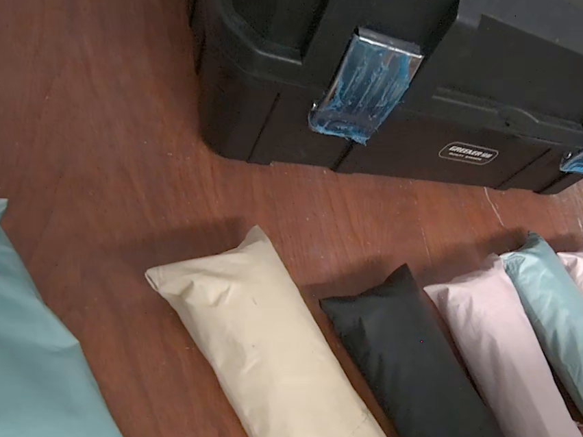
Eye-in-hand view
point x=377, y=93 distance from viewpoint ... 0.287m
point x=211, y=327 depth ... 0.267m
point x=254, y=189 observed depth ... 0.360m
